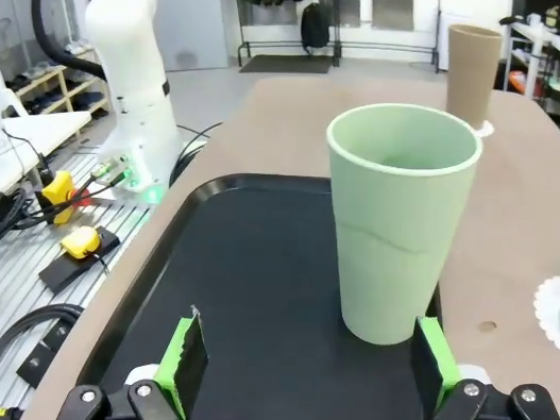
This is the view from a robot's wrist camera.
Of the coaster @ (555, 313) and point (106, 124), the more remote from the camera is point (106, 124).
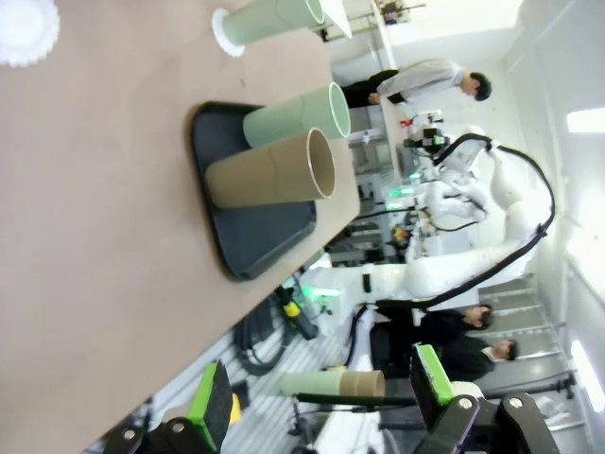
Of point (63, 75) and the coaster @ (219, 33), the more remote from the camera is the coaster @ (219, 33).
